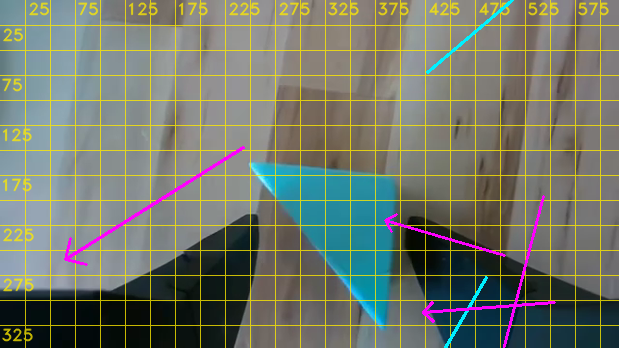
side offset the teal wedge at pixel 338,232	0.3 centimeters left.
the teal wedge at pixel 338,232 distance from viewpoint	7.9 centimeters.
